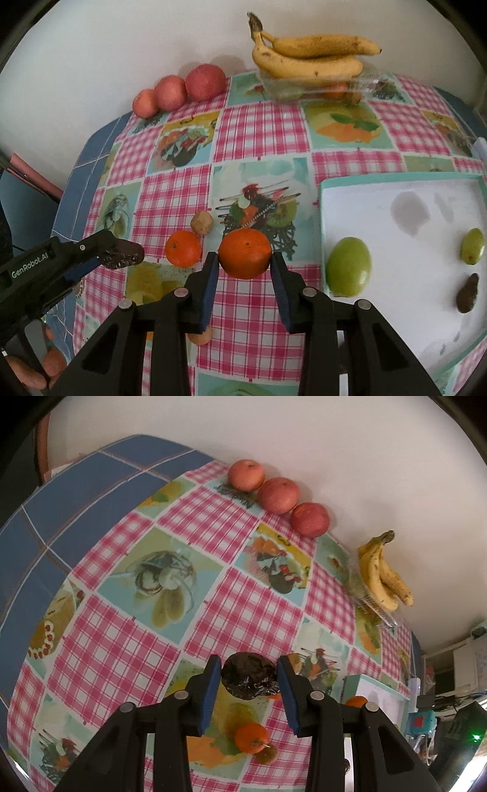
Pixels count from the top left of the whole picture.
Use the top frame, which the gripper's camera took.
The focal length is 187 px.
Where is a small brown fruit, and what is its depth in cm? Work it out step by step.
Pixel: (201, 223)
Endpoints: (195, 233), (209, 212)
Size in pixels = √((209 − 195)² + (233 − 212)²) = 25 px
Real size ≈ 2.7 cm
Distance = focal length × real size ÷ size in pixels = 187 × 2.7 ÷ 25 = 20.2 cm
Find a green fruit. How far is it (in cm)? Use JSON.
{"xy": [348, 267], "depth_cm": 12.1}
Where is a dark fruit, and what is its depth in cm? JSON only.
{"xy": [126, 255], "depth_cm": 14.0}
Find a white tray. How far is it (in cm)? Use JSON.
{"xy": [380, 195], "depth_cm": 16.2}
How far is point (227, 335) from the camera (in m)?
0.157
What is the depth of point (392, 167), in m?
0.165
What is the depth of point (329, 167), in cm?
19.1
